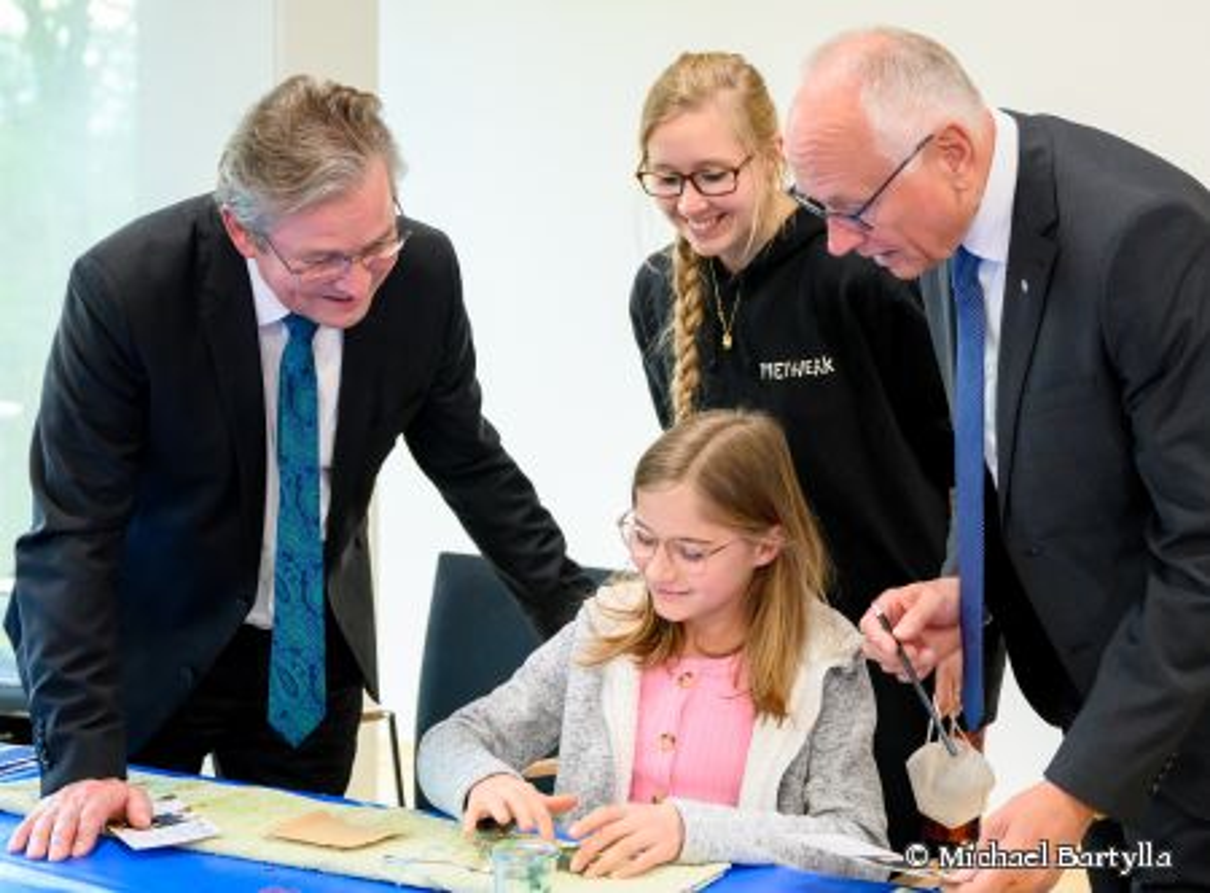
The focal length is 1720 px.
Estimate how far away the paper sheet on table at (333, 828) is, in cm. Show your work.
Edge pixels: (281, 822), (392, 838)
Real size ≈ 13.6 cm
Apparent size = √((392 − 281)² + (838 − 822)²) = 112 px
Distance from the camera = focal length × real size / apparent size = 1720 × 13.6 / 112 = 208.9 cm
